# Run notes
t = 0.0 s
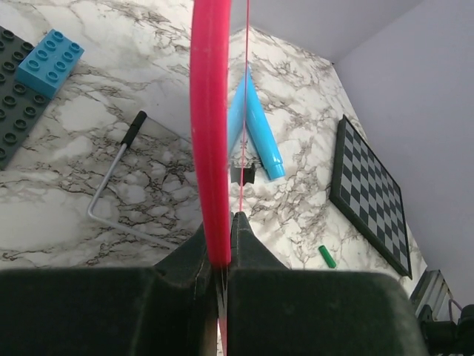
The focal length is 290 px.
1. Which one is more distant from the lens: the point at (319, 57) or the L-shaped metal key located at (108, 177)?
The farther one is the point at (319, 57).
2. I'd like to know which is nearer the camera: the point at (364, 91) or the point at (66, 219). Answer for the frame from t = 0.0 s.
It looks like the point at (66, 219) is nearer.
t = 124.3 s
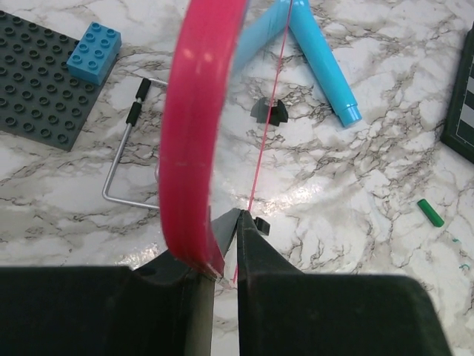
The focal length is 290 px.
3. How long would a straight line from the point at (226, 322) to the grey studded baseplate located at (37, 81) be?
It's about 12.3 in.
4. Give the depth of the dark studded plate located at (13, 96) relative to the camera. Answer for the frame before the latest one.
The depth is 9.9 in.
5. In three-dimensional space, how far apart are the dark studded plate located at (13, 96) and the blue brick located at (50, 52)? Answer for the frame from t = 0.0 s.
~2.2 in
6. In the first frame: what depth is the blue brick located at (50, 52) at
Around 10.7 in.
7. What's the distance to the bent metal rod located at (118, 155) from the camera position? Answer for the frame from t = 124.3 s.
The camera is 12.1 in from the bent metal rod located at (118, 155).
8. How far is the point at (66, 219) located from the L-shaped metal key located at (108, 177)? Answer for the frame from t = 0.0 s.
Roughly 2.3 in.
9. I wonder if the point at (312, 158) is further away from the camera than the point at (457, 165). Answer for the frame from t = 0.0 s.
Nope
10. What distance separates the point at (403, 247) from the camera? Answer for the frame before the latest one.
The depth is 28.2 in.
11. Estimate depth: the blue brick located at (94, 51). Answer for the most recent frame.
Depth: 11.9 in.
